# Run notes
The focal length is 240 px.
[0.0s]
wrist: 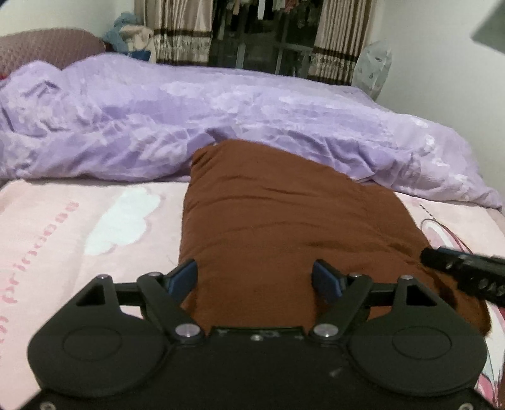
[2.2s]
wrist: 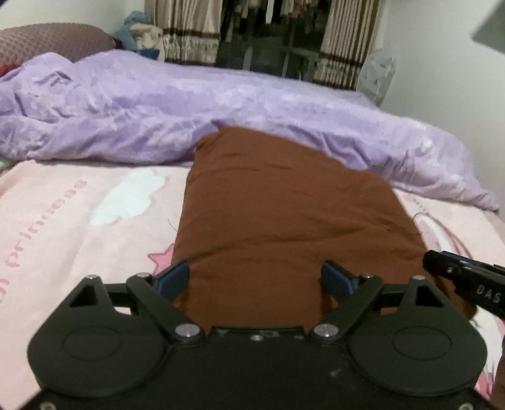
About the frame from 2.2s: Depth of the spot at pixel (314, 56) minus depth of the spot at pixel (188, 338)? By about 271.8cm.
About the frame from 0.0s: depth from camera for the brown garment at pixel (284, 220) Estimated at 19.3cm.
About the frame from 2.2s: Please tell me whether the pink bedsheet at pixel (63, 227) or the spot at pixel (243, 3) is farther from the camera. The spot at pixel (243, 3) is further.
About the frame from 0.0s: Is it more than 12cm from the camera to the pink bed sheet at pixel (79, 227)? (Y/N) Y
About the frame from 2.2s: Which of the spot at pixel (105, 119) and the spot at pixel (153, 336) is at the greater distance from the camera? That's the spot at pixel (105, 119).
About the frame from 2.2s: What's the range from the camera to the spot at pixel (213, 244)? Around 17.5cm.
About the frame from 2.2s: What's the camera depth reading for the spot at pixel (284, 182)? About 22.7cm from the camera.
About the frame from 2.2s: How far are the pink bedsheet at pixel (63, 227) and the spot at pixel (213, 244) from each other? My estimate is 25.3cm.
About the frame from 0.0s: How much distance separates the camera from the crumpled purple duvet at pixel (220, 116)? Estimated at 52.3cm.
